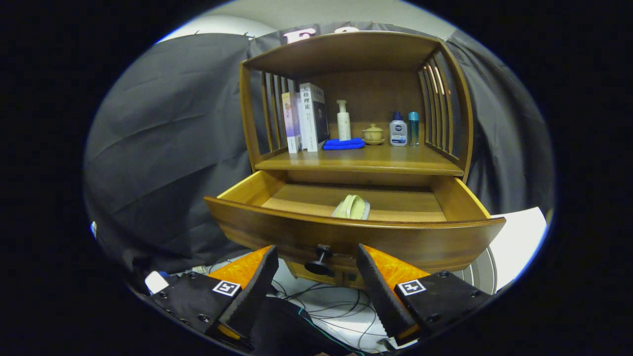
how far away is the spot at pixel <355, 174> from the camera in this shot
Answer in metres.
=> around 0.472 metres
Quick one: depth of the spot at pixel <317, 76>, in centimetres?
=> around 55.1 centimetres
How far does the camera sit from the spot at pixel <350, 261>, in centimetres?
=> around 19.9 centimetres
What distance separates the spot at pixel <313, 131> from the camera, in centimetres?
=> around 48.5 centimetres
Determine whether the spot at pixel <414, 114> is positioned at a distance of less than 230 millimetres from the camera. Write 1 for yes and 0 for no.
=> 0
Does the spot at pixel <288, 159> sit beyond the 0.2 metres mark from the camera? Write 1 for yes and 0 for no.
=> 1
